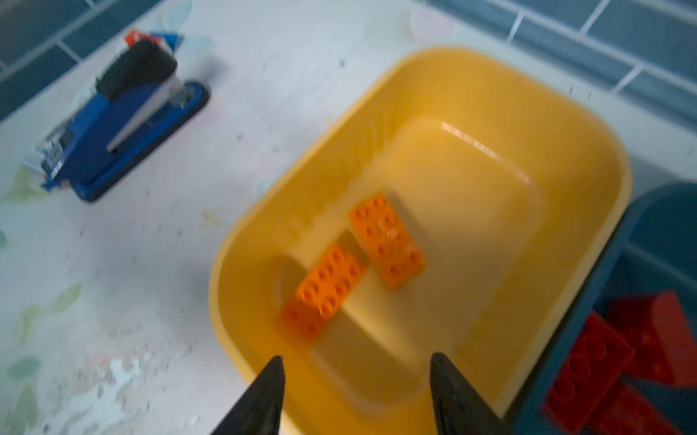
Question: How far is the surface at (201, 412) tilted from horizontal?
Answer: 0 degrees

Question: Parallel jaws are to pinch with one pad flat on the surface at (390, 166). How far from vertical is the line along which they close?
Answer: 6 degrees

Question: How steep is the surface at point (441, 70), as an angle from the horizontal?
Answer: 78 degrees

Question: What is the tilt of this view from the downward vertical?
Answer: 22 degrees

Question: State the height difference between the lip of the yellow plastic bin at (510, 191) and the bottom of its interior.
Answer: 6.7 centimeters

